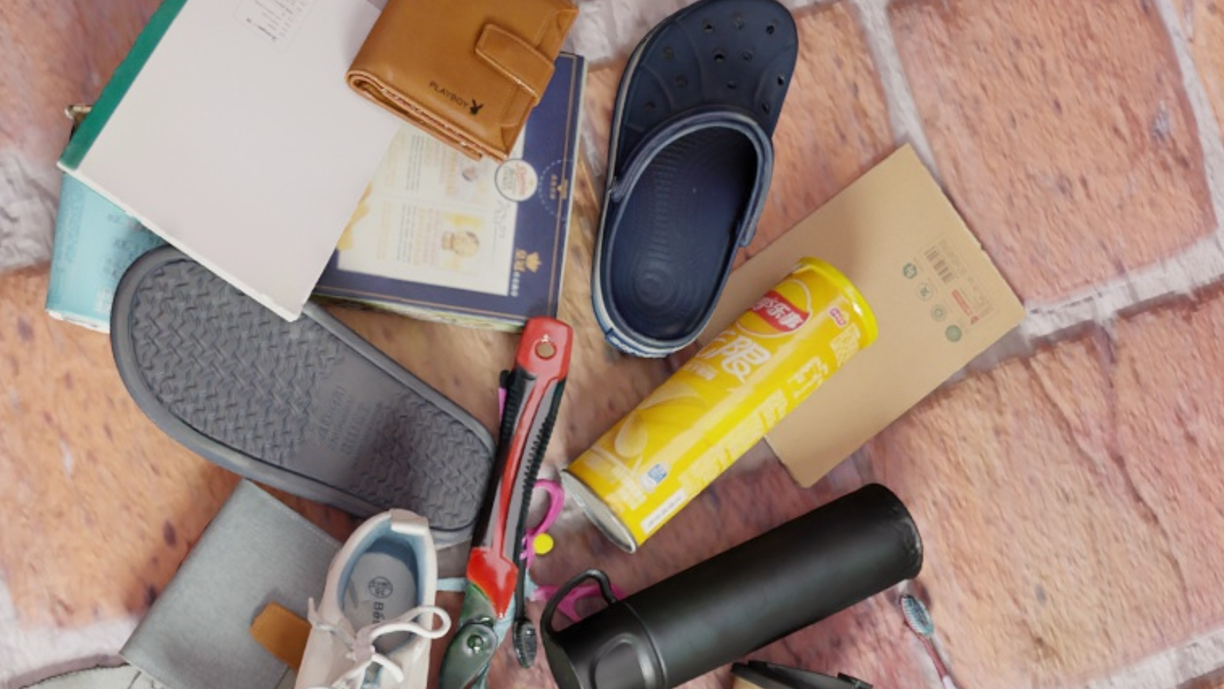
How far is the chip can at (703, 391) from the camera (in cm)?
94.1
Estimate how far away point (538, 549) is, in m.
0.941
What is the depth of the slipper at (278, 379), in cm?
89.1
